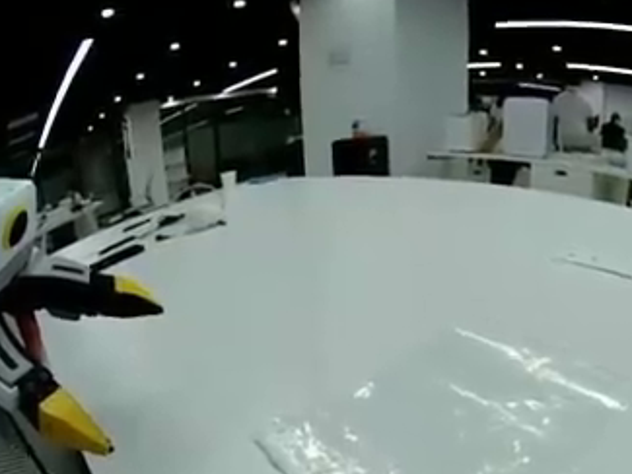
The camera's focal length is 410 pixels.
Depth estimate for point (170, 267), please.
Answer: 699 mm.
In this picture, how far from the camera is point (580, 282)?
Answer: Roughly 426 mm.
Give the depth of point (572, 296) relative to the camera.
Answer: I'd estimate 389 mm.
